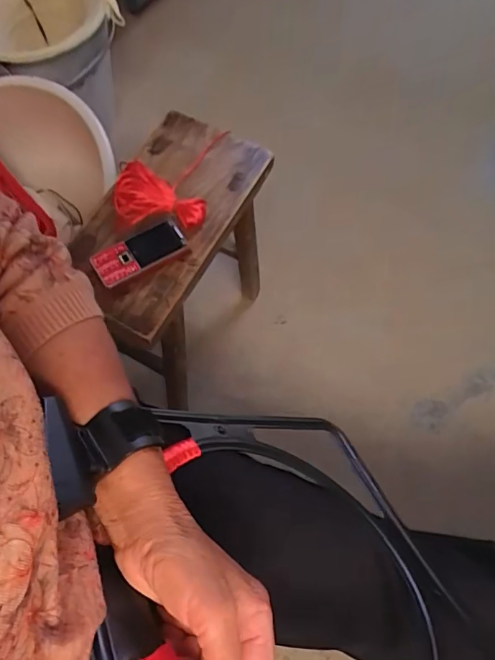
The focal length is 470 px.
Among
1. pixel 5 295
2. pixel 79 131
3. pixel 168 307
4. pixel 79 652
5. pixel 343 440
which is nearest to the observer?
pixel 79 652

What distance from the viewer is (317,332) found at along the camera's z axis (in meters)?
1.07

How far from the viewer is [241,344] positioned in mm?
1075

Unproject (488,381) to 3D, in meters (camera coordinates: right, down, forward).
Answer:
(0.475, 0.117, 1.023)

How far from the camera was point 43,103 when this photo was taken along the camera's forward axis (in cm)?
88.7

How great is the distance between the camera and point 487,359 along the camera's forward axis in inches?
40.58

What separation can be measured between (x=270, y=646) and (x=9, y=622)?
157mm

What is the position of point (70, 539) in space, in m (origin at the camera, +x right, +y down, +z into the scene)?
(-0.107, 0.127, 0.254)

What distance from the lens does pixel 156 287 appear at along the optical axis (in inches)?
26.13

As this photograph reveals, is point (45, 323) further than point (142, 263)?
No

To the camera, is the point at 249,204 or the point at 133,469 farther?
the point at 249,204

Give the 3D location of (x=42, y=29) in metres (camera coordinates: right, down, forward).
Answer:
(-0.489, -0.679, 1.199)

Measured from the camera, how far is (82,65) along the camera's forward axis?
1044 millimetres

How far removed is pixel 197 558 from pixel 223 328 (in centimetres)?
85.2

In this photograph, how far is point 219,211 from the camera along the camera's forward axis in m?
0.75

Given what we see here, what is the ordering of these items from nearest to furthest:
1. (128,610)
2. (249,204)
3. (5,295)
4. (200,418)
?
(128,610) < (5,295) < (200,418) < (249,204)

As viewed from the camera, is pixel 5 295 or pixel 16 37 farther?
pixel 16 37

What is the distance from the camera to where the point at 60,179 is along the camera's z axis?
0.98m

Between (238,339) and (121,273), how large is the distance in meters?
0.46

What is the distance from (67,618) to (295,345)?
88.3 centimetres

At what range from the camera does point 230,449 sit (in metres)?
0.43

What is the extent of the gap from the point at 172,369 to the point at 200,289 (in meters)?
0.32

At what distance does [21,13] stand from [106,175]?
1.744ft
